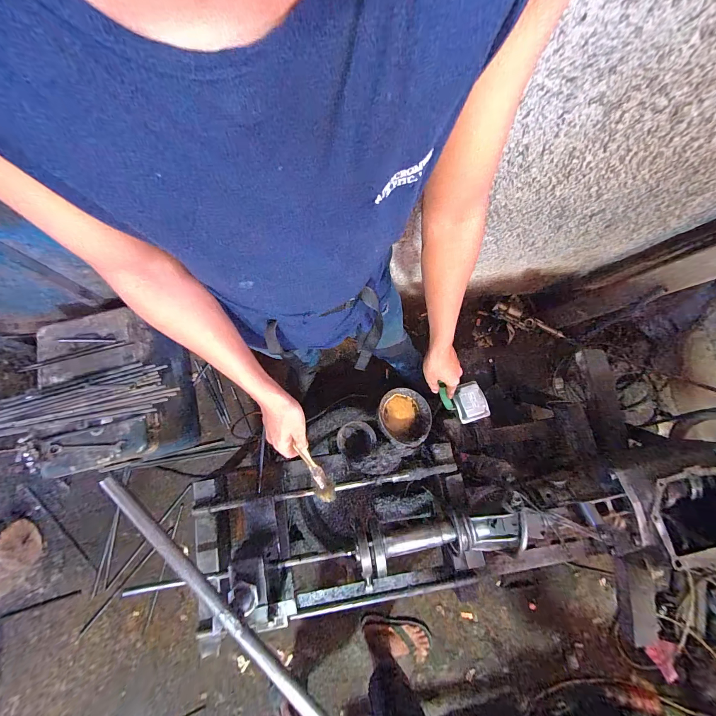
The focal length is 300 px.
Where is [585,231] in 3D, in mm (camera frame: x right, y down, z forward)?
(744, -416, 997)

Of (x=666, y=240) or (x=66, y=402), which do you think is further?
(x=666, y=240)

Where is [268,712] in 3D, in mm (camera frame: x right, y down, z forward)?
(-328, 1294, 1112)

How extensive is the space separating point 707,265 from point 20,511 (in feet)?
8.734

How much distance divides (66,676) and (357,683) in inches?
41.66

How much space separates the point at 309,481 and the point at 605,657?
1.393m

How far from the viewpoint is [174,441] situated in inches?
48.07

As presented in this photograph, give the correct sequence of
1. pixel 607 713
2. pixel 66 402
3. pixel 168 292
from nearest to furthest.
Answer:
1. pixel 168 292
2. pixel 66 402
3. pixel 607 713

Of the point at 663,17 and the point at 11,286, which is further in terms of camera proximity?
the point at 11,286

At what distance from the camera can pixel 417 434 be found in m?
0.686

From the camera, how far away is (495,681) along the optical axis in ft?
3.711

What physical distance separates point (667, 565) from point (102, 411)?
1.366 metres

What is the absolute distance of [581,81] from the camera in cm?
54.5

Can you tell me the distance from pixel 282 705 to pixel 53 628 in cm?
89.4

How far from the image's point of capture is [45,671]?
111.1 centimetres

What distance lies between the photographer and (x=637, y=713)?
106.8 cm

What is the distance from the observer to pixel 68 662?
1.113m

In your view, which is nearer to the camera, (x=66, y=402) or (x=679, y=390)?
(x=66, y=402)

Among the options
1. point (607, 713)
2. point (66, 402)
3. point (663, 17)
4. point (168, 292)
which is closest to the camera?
point (168, 292)

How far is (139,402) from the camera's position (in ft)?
3.011

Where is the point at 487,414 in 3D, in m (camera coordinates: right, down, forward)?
(0.302, 0.131, 0.712)

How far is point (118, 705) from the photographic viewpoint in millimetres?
1096

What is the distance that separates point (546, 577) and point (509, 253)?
126.2 cm
